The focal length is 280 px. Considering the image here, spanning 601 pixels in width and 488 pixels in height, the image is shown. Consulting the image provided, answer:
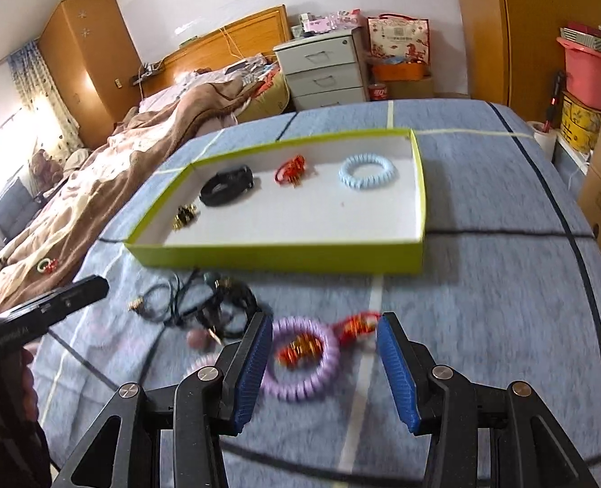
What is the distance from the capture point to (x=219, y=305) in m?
0.189

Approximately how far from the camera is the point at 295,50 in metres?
1.108

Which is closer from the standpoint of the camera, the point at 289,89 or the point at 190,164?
the point at 190,164

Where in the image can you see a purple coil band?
(303, 365)

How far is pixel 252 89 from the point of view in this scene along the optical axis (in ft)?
3.879

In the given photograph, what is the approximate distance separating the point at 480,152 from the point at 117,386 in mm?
399

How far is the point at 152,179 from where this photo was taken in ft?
1.438

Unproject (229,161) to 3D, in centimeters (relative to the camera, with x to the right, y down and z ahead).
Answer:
(-8.7, -10.0, 32.2)

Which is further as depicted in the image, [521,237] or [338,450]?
[521,237]

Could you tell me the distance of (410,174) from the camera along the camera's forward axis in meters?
0.235

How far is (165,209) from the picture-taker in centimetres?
30.3

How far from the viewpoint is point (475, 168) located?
0.217m

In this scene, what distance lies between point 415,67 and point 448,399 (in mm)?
1643

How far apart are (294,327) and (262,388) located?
0.041 meters

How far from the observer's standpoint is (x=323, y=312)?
0.170 m

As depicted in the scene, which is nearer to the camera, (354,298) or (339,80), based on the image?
(354,298)

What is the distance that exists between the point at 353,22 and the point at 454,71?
2.253ft

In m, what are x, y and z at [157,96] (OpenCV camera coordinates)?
(-1.124, -1.136, 1.713)
